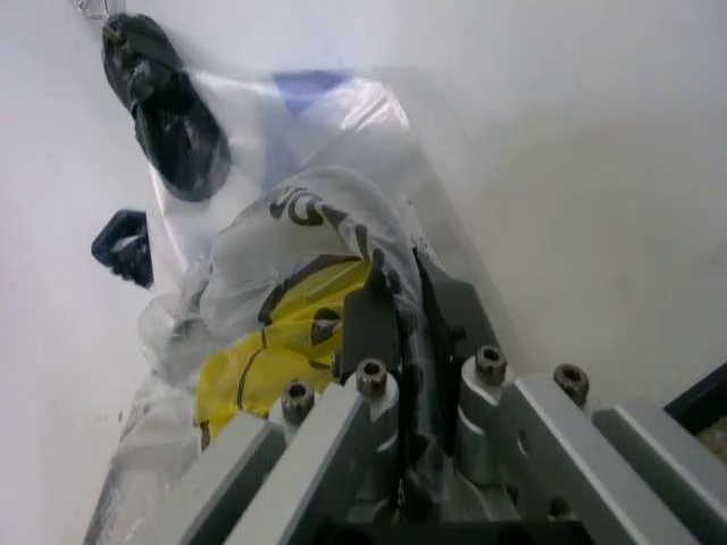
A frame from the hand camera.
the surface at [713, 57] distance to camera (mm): 307
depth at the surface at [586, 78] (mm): 306
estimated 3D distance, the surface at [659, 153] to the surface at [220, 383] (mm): 393
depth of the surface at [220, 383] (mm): 136
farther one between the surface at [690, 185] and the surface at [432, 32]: surface at [690, 185]
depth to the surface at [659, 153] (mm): 329
